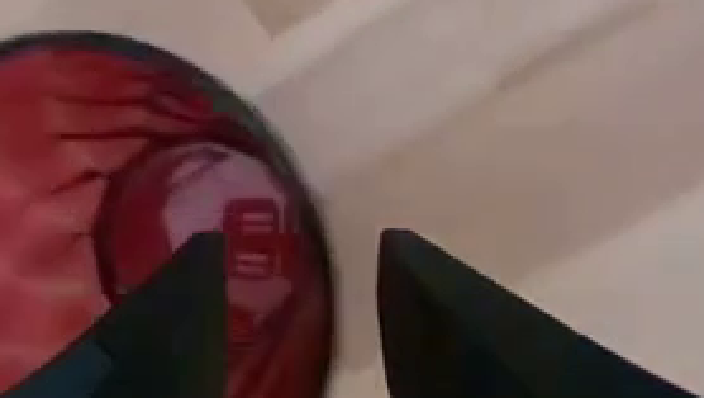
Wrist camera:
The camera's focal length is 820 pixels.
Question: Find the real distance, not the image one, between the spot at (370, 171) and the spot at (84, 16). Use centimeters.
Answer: 10.1

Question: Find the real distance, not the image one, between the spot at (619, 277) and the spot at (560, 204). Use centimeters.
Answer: 2.6

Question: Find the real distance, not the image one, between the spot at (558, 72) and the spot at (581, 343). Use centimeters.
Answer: 18.2

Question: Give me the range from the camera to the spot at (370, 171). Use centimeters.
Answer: 24.7

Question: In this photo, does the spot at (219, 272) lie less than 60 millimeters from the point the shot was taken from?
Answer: no

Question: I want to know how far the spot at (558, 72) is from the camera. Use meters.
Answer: 0.250

